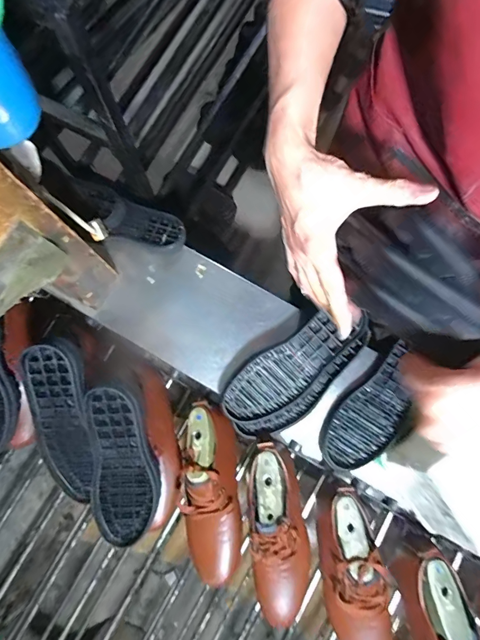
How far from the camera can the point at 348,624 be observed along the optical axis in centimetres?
60.0

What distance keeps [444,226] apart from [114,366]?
59.4 centimetres

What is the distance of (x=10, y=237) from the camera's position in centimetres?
42.1

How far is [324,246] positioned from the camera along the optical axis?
1.147 feet

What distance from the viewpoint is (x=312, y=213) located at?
1.128 feet

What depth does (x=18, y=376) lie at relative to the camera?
2.121 feet

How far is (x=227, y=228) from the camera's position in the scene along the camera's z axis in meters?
1.48

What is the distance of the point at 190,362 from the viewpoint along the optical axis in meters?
0.70

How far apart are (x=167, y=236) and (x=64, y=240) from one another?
0.768ft

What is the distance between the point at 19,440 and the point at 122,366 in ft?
0.71

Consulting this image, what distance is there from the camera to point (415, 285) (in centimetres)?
28.2

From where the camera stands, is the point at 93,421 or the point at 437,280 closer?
the point at 437,280

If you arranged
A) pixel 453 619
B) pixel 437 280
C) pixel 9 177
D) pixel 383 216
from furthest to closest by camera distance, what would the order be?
pixel 453 619 > pixel 9 177 > pixel 383 216 > pixel 437 280

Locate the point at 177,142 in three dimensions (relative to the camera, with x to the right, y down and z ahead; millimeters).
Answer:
(-254, -718, 1532)

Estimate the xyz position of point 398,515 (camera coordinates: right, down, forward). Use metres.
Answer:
(0.282, 0.349, 0.676)

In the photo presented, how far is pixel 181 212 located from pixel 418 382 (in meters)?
1.26

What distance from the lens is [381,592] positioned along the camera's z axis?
55.1 cm

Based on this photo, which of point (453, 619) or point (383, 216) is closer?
point (383, 216)

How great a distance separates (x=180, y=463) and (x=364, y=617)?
371mm

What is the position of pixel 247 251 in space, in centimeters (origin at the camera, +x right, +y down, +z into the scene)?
(2.9, -27.2, 151.7)

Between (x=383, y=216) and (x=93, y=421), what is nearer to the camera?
(x=383, y=216)

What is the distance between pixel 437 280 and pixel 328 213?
0.12m

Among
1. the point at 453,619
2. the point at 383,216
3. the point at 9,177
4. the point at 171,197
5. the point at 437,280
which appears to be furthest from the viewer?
the point at 171,197
